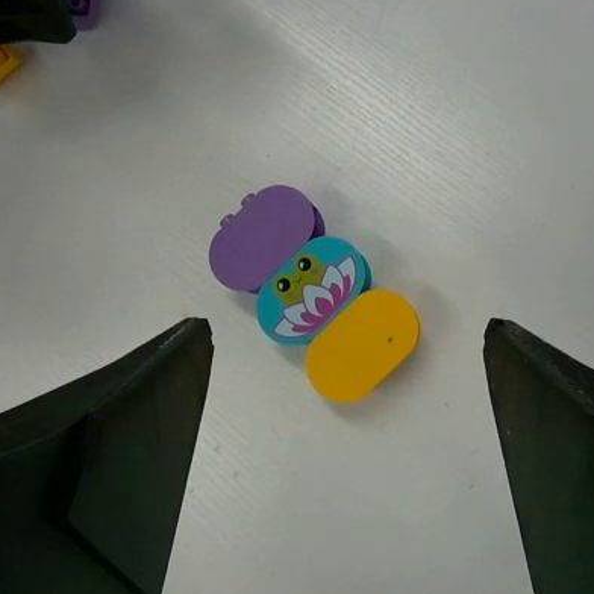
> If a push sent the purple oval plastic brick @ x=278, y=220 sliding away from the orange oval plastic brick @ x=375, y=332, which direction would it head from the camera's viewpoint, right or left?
left
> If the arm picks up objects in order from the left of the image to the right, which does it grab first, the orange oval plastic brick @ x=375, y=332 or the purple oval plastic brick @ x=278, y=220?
the purple oval plastic brick
